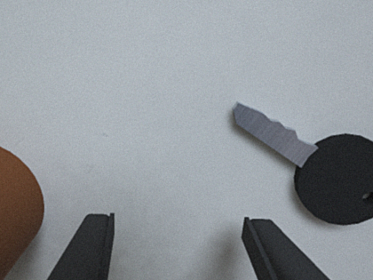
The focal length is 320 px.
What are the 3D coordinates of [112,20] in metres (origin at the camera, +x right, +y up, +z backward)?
(-0.020, 0.033, -0.085)

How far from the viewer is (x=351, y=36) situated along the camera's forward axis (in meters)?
0.087

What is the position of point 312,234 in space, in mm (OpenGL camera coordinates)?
(38, -28, -106)

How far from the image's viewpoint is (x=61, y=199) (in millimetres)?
102

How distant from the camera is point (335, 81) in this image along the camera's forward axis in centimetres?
9.1

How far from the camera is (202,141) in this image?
96 millimetres

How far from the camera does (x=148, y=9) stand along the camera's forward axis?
0.276ft

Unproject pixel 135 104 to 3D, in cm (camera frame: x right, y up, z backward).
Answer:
(-1.5, 1.0, -9.2)

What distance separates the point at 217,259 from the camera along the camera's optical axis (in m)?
0.109

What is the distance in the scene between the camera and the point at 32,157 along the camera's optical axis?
3.85 inches

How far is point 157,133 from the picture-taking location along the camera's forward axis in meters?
0.095

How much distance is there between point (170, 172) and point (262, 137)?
0.095 feet

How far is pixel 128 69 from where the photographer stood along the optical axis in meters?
0.089
